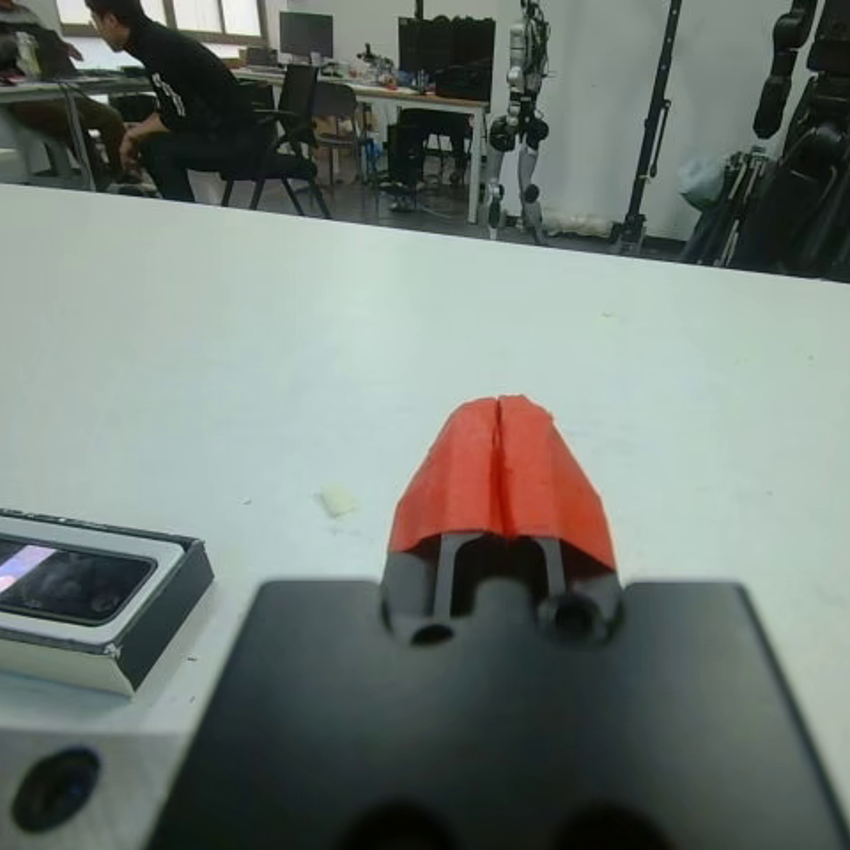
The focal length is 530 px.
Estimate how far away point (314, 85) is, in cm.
248.4
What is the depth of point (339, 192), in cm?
326.9
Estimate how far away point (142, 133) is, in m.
2.092
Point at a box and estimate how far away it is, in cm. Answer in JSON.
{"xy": [16, 624], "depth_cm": 15.2}
